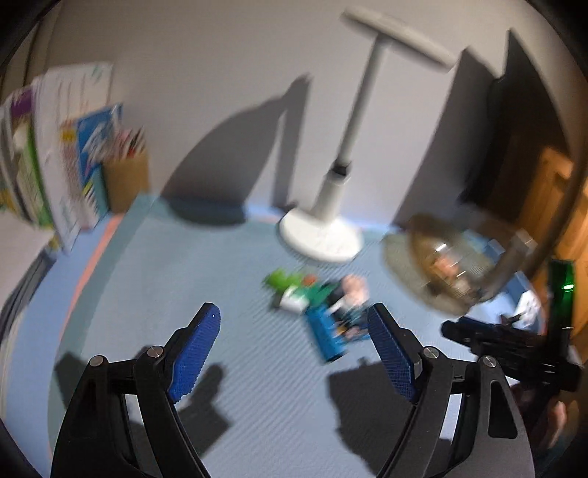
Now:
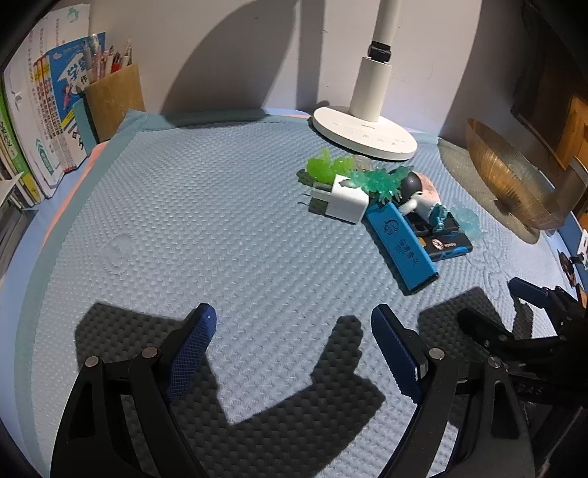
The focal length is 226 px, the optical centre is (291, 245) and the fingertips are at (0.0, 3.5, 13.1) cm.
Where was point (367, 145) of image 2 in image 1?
[318, 251]
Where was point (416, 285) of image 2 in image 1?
[328, 359]
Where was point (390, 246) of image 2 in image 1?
[318, 333]
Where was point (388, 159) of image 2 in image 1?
[333, 262]
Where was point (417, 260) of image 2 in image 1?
[331, 344]
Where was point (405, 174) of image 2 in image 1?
[335, 286]
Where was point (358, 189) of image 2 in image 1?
[301, 299]
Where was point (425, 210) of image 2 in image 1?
[348, 307]
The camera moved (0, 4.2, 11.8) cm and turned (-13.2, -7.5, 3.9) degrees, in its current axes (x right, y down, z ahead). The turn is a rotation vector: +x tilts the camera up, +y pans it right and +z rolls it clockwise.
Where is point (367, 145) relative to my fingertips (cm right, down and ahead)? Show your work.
In image 1: (318, 251)
Lens distortion: too large to triangulate
Estimated depth ~ 23.7 cm
Right of the camera ~ 8.9 cm
Down from the camera ~ -11.8 cm
Offset = (right, down, depth) - fingertips = (8.9, -11.8, 23.7) - (0.0, 3.5, 13.1) = (8.9, -15.3, 10.6) cm
Would the fingertips close on that exact spot? no
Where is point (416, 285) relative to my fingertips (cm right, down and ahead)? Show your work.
In image 1: (328, 359)
Lens distortion: too large to triangulate
Estimated depth ~ 13.5 cm
Right of the camera ~ 8.5 cm
Down from the camera ~ 2.7 cm
Offset = (right, down, depth) - fingertips = (8.5, 2.7, 13.5) - (0.0, 3.5, 13.1) = (8.5, -0.8, 0.4) cm
Would the fingertips close on that exact spot? no
